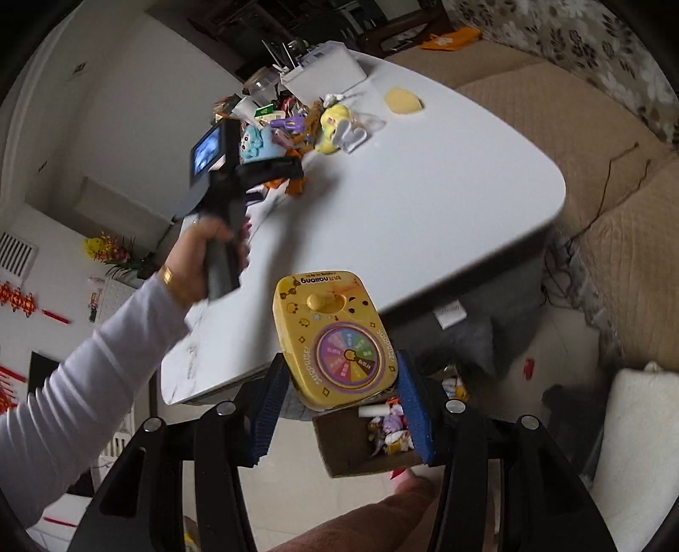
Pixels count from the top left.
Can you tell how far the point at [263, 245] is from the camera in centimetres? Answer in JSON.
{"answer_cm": 38.7}
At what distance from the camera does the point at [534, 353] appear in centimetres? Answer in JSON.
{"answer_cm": 67.2}
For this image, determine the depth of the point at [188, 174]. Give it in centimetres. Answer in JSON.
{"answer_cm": 298.7}
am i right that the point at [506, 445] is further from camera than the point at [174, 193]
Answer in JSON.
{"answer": false}
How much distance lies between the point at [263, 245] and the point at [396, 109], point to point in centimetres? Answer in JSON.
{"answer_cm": 30.0}
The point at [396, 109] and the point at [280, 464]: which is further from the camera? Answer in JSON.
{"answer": "point at [280, 464]"}
